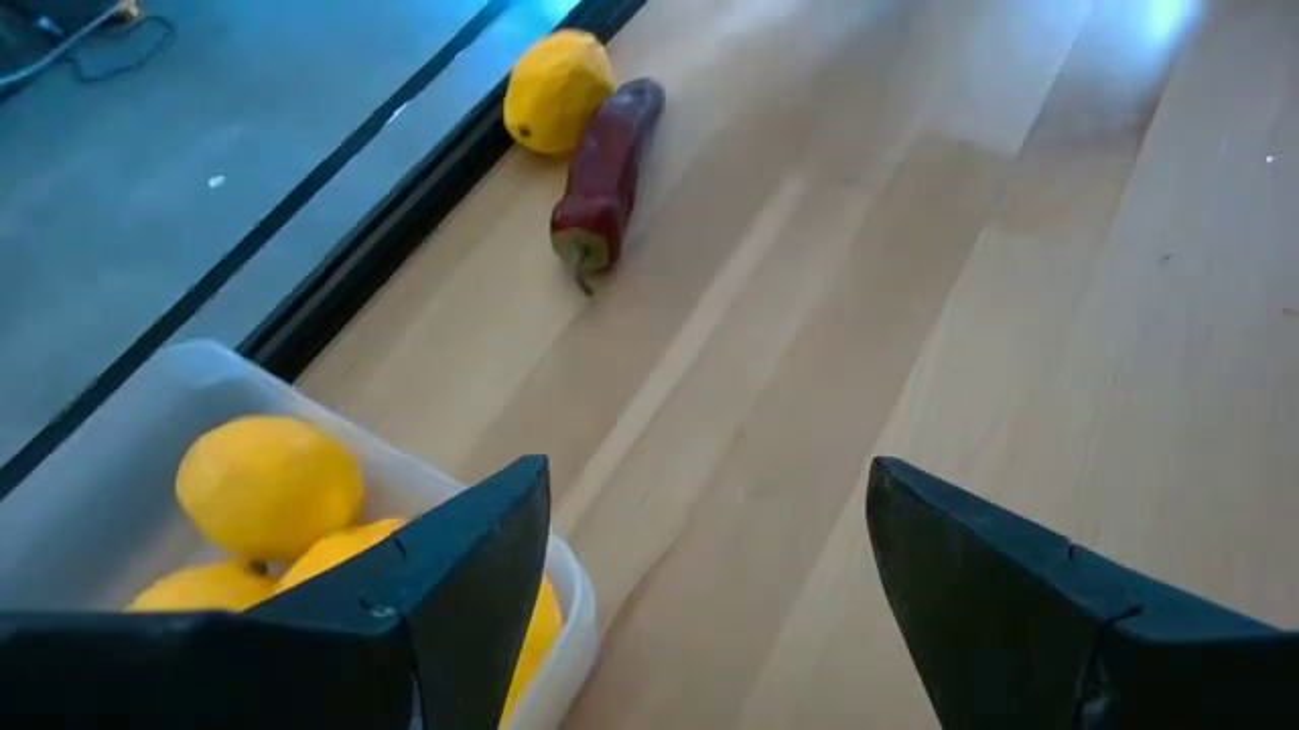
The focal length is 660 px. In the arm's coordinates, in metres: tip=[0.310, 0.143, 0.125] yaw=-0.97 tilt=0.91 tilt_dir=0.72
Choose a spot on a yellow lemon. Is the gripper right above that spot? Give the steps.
Yellow lemon: at (218, 587)
Where the gripper would land: (745, 633)
Error right in the image ≈ -0.169 m
Error up in the image ≈ 0.010 m
Image right, in the arm's axes = (cos(yaw), sin(yaw)) = (cos(-0.97), sin(-0.97)) = (0.565, -0.825)
Image up, in the arm's axes = (-sin(yaw), cos(yaw)) = (0.825, 0.565)
Move = error right * image right + error up * image up = -0.169 * (0.565, -0.825) + 0.010 * (0.825, 0.565) = (-0.087, 0.145) m
New position = tip + move = (0.310, 0.143) + (-0.087, 0.145) = (0.223, 0.288) m
Distance to move = sqrt((-0.087)^2 + 0.145^2) = 0.169 m
Lined up (within 0.02 m)? 0.169 >= 0.02, so no
